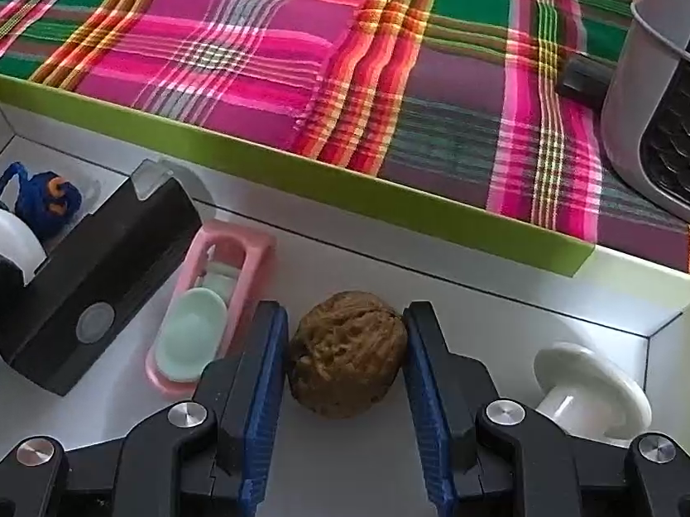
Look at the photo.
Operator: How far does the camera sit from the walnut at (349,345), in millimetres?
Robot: 102 mm
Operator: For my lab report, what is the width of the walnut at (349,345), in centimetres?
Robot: 2.3 cm
